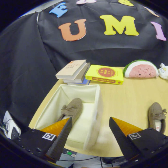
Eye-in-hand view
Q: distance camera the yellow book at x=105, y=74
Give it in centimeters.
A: 51.7cm.
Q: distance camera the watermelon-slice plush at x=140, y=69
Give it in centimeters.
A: 46.2cm.
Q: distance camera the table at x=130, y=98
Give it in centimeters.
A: 39.2cm.
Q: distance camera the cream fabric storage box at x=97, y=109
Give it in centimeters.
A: 22.3cm.
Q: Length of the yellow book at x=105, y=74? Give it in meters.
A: 0.264m.
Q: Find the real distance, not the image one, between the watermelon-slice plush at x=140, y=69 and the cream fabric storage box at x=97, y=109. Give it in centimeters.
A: 47.0cm.
